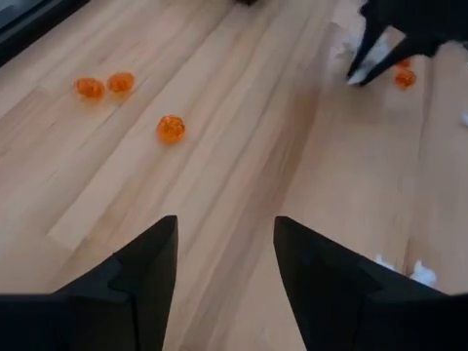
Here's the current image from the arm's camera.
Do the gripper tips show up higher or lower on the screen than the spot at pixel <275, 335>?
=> higher
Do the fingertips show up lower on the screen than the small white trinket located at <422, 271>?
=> no
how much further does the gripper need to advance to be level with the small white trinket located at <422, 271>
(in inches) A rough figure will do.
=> 4 in
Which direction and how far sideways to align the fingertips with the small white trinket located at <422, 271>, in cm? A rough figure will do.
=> 17 cm to the right
